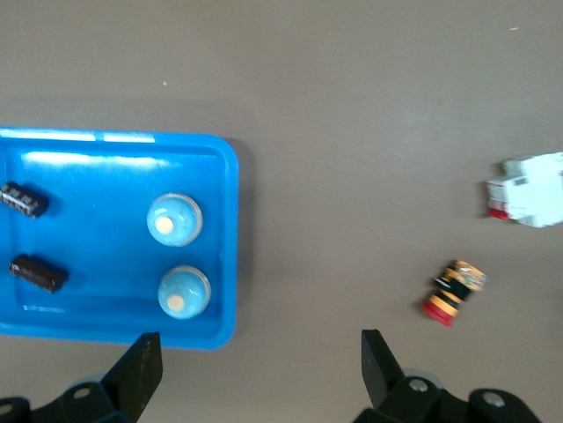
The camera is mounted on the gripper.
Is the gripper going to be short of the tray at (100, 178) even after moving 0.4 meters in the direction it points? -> no
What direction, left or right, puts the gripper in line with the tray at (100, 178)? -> Looks like left.
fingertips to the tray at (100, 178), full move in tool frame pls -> Move the gripper 0.219 meters to the left, 0.072 meters up and 0.278 meters forward.
